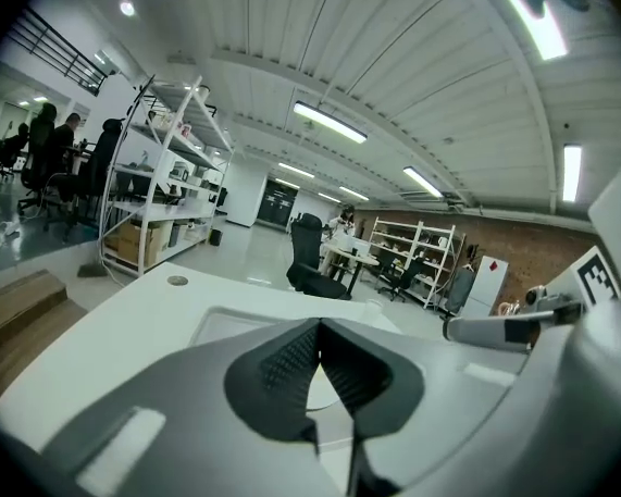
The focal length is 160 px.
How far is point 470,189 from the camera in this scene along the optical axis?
1.941 m

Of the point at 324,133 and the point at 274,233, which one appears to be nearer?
the point at 324,133

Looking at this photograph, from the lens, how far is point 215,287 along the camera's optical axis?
350 mm

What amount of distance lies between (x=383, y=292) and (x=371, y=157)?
7.893ft

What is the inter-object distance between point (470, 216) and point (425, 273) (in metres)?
1.367

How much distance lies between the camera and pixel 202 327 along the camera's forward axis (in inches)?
8.09

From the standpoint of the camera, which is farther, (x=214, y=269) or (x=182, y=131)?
(x=214, y=269)

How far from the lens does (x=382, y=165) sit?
8.604 feet

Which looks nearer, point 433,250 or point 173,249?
point 173,249

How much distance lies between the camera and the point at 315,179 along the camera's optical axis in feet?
12.195

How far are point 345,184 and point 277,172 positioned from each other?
1669mm

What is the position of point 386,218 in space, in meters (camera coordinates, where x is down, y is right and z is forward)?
(-0.767, 1.930, 3.872)

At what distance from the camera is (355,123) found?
1.744m

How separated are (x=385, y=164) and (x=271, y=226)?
2971 mm

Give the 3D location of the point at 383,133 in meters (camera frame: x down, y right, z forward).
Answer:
(-1.342, 0.836, 1.550)

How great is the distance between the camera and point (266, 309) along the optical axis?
339 mm

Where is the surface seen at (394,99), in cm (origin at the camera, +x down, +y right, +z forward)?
(-146.8, 80.8, 113.9)

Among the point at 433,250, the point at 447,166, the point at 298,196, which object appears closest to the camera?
the point at 447,166

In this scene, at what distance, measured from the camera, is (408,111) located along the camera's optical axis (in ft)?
3.969

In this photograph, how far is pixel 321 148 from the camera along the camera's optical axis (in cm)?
274.4

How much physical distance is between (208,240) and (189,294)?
250.2 cm

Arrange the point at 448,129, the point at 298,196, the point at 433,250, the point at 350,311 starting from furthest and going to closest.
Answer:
the point at 298,196, the point at 433,250, the point at 448,129, the point at 350,311

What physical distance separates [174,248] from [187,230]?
311mm
